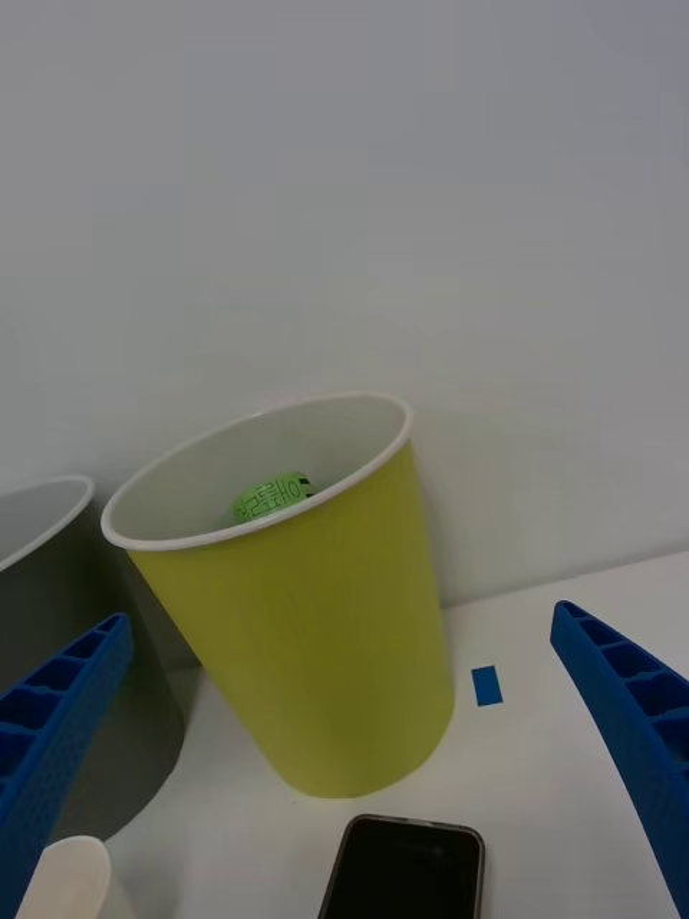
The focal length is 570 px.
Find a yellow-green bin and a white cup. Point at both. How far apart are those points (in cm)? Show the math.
Yellow-green bin: pixel (333, 639), depth ≈ 32.2 cm
White cup: pixel (75, 876), depth ≈ 31.4 cm
Gap across the image ≈ 19.6 cm
Depth gap = 32.2 − 31.4 = 0.8 cm
Distance = √(gap across the image² + depth gap²) = √(19.6² + 0.8²) = 19.6 cm
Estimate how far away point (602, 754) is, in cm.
35.5
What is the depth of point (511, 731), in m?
0.388
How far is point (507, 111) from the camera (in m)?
0.366
